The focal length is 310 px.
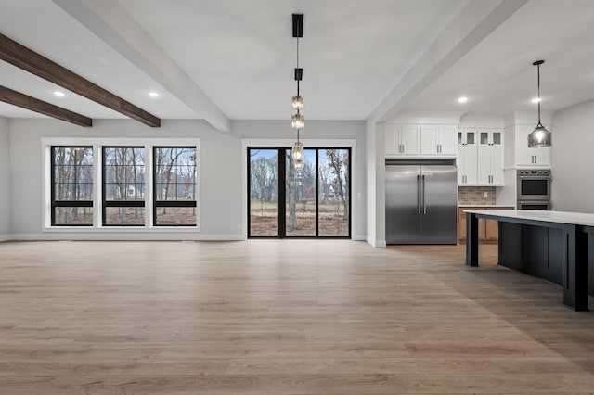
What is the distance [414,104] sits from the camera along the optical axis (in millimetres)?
6230

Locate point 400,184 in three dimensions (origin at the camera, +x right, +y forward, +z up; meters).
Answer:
(2.26, 6.86, 0.29)

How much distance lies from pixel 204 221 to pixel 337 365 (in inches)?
237

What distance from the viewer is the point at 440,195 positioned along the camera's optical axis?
682 centimetres

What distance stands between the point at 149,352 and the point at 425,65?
4.09m

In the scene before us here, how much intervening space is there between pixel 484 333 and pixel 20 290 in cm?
483

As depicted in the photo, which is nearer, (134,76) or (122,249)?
(134,76)

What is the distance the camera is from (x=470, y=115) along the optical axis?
278 inches

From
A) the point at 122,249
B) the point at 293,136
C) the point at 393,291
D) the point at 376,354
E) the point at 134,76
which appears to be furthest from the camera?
the point at 293,136

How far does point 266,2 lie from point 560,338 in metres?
3.70

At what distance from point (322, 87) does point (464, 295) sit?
3.65 metres

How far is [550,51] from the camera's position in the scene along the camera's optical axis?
3895 millimetres

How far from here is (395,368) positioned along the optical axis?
202cm

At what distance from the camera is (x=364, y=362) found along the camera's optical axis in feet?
6.86

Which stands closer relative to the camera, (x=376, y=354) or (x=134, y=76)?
(x=376, y=354)

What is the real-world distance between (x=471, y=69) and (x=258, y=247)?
4823mm

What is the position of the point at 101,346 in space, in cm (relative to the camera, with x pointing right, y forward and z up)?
(-144, 231, -110)

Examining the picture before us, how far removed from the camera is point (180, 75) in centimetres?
440

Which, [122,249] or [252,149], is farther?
[252,149]

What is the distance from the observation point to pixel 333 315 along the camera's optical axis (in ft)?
9.46

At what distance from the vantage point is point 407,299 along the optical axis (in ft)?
11.0

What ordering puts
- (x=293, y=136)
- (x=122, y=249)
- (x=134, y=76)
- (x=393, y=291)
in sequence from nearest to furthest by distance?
(x=393, y=291) < (x=134, y=76) < (x=122, y=249) < (x=293, y=136)

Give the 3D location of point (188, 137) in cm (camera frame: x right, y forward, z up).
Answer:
(-258, 751, 143)
